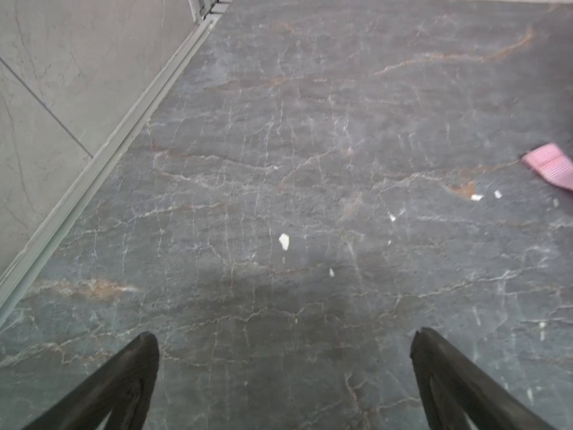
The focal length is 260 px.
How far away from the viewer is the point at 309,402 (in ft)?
0.407

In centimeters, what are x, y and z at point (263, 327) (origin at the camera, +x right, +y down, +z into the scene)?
(-1.2, 5.5, 14.0)

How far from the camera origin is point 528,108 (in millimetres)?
199

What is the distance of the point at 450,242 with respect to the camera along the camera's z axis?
0.155m

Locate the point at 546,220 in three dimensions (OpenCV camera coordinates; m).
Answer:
(0.155, 0.003, 0.157)

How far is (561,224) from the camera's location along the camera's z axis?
155 mm

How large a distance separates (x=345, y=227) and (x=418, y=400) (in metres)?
0.086

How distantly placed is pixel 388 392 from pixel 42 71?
338mm

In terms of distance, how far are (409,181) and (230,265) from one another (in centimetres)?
12.8

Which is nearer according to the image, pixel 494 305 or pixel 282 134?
pixel 494 305

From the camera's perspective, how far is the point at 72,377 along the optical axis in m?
0.136

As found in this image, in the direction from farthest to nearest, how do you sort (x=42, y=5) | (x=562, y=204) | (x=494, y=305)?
(x=42, y=5), (x=562, y=204), (x=494, y=305)

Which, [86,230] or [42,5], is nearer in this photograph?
[86,230]

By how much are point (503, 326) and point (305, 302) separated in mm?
99

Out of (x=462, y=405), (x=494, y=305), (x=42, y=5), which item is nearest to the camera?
(x=462, y=405)

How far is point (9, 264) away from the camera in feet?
0.686

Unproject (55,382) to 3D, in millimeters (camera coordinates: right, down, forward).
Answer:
(-118, 79, 136)

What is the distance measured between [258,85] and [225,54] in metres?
0.071

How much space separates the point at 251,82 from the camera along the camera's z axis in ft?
0.799

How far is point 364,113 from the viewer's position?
21.0 centimetres

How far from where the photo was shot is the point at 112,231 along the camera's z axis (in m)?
0.177

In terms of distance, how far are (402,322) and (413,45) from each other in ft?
0.815

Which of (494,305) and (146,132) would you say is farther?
(146,132)
